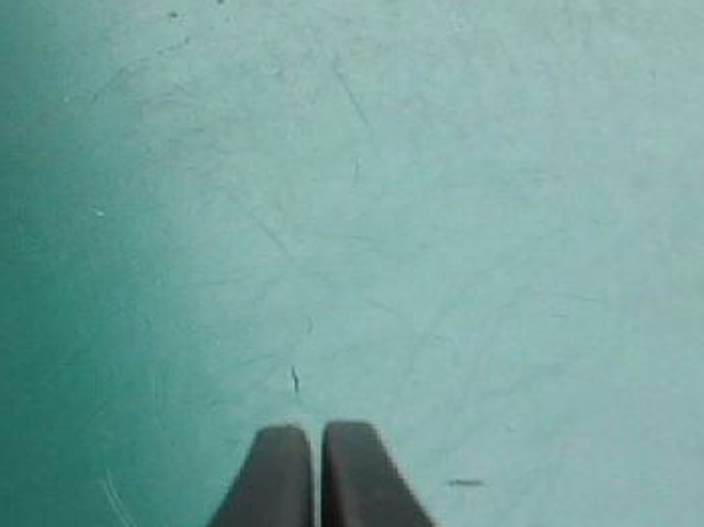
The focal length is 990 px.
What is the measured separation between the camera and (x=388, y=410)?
26.5cm

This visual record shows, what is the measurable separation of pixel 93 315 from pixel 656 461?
15.5 centimetres

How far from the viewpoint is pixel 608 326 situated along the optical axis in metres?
0.276

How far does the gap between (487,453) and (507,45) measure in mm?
137

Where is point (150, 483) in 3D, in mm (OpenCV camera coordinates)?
(-52, 56, 256)

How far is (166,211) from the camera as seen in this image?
0.970 ft

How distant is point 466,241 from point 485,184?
0.020 metres

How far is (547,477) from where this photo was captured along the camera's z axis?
0.841 ft

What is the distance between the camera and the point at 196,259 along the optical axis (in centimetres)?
28.8

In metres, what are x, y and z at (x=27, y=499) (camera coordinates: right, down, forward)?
(-0.083, 0.060, 0.254)

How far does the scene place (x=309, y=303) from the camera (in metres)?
0.280

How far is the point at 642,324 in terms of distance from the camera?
27.6 cm

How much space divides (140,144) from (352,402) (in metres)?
0.108

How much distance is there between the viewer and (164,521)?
0.251 meters

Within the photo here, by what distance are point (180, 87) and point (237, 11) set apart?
37mm

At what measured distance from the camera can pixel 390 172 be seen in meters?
0.301

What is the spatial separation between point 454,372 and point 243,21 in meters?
0.142

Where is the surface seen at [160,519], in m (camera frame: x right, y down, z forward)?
(-0.048, 0.064, 0.252)
